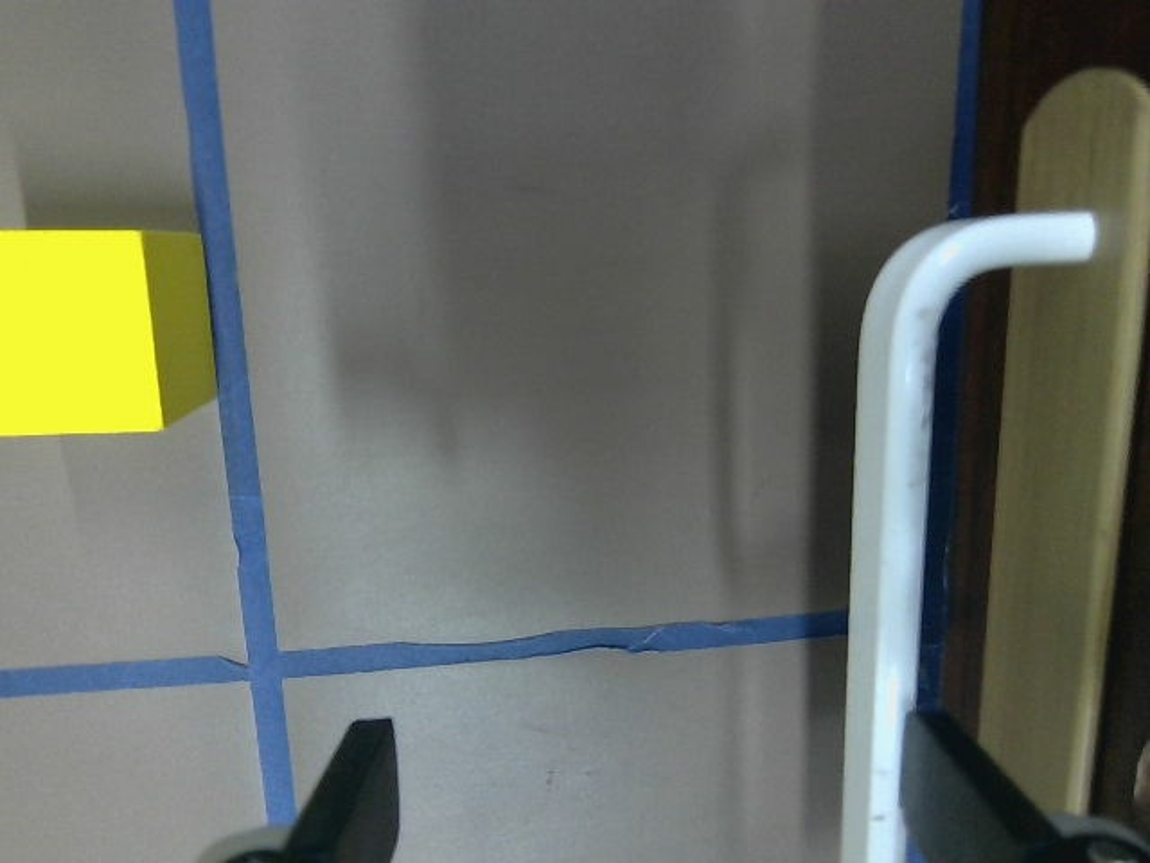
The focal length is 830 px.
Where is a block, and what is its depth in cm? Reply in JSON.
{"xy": [105, 324], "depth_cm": 20.7}
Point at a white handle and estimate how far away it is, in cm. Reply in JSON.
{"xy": [924, 274], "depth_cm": 12.4}
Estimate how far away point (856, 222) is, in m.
0.277
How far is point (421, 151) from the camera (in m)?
0.254
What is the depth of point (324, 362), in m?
0.264
